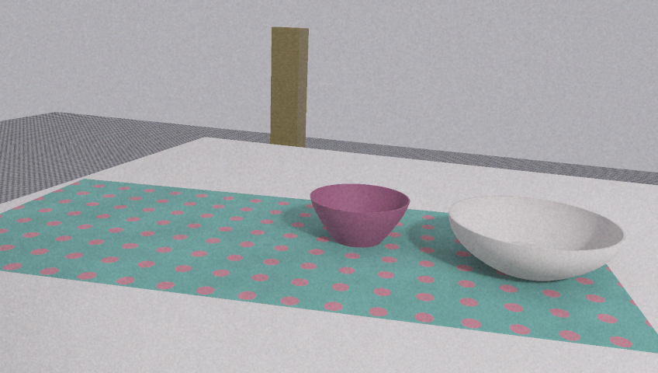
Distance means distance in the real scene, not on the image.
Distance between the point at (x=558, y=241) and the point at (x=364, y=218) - 16.3 cm
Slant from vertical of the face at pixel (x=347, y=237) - 34°
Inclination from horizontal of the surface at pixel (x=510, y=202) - 78°
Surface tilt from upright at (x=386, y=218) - 22°
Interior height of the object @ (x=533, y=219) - 3.2 cm
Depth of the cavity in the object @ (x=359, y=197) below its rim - 3.3 cm
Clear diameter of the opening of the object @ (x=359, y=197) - 7.9 cm
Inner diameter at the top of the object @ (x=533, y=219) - 12.2 cm
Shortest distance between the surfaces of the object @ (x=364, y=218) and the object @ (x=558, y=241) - 3.1 cm
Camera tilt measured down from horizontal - 16°
